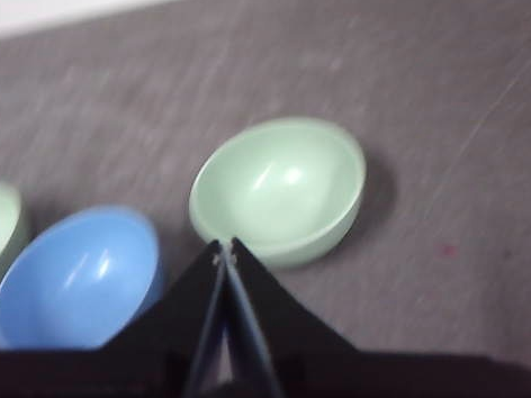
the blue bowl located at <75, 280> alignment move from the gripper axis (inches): left: 5.1 and down: 7.4
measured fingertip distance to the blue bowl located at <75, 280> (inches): 13.5
